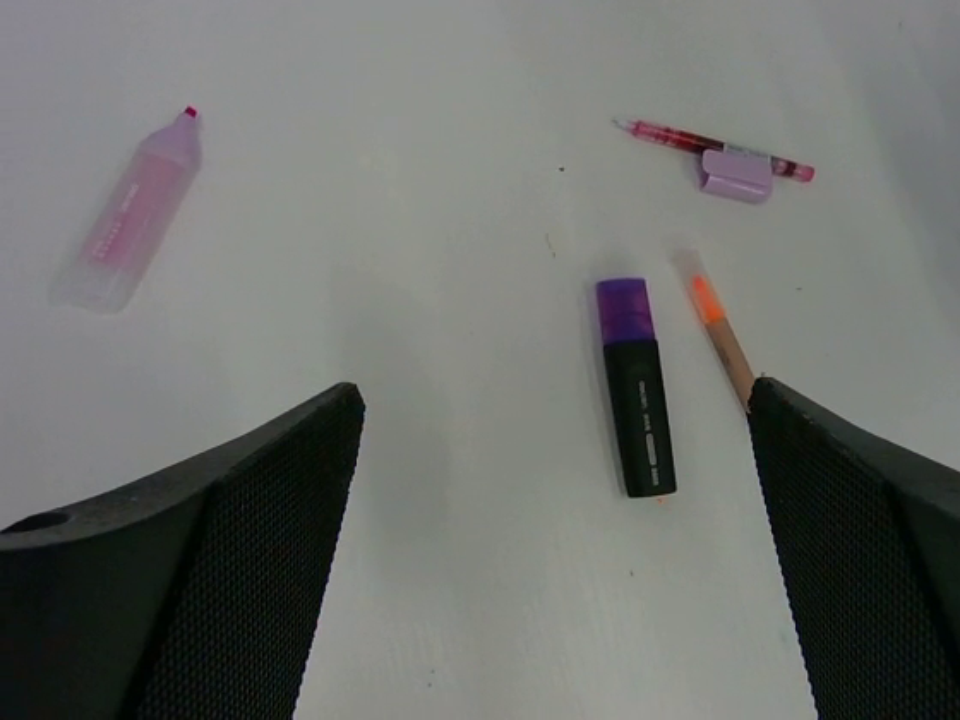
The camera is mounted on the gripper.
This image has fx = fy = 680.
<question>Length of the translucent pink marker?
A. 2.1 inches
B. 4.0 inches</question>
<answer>B.</answer>
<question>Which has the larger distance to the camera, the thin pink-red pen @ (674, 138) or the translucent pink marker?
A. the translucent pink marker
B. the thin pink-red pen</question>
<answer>B.</answer>
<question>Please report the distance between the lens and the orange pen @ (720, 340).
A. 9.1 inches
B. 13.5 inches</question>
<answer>B.</answer>
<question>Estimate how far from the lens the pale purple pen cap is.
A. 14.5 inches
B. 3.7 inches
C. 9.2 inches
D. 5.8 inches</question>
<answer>A.</answer>
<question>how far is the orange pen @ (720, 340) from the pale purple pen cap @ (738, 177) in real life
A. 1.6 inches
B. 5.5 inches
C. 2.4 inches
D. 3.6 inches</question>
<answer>D.</answer>
